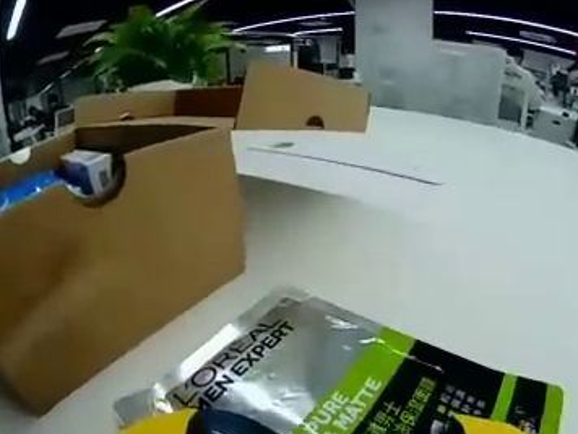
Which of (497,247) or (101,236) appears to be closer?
(101,236)

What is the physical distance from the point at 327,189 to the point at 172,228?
0.21m

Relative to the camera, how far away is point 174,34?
0.71 m

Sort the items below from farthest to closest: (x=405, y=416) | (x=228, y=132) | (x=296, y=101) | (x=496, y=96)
(x=496, y=96) → (x=296, y=101) → (x=228, y=132) → (x=405, y=416)

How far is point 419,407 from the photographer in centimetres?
11.0

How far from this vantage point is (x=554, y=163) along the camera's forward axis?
48.6cm

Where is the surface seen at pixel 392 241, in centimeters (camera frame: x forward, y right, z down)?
(24.4, 7.6, 1.7)

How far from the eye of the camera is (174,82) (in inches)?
29.62

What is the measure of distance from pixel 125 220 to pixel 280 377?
0.10 meters

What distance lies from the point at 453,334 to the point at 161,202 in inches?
6.31

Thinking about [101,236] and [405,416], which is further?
[101,236]

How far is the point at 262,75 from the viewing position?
0.595 feet

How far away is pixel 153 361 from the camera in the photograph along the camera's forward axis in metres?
0.15

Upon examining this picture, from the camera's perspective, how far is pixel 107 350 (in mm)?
145

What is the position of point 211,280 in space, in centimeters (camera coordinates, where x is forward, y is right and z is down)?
(19.4, -4.5, 3.6)

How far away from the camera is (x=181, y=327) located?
0.17 metres

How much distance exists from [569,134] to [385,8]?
12.404 feet

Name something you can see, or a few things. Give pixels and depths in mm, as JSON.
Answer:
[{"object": "foil pouch", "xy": [359, 413], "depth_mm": 111}]
